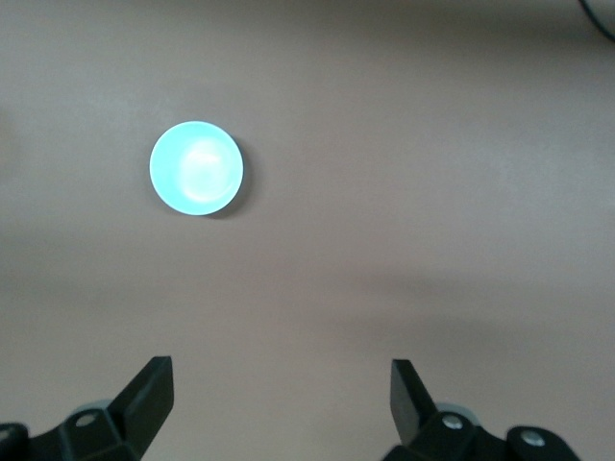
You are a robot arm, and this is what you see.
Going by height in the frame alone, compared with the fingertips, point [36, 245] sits higher.
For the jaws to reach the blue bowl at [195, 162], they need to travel 146 mm left, 115 mm up and 373 mm forward.
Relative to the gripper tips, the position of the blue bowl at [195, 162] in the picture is higher.
